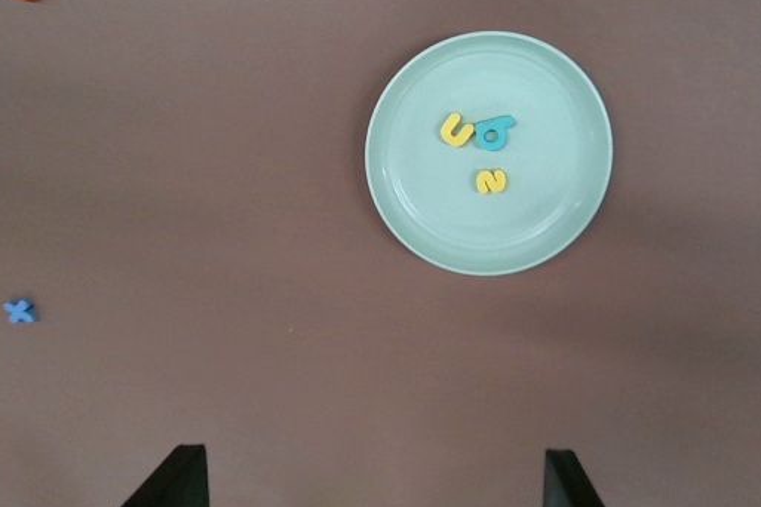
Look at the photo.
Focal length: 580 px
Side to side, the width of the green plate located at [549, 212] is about 7.9 inches.
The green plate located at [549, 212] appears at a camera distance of 19.4 inches.
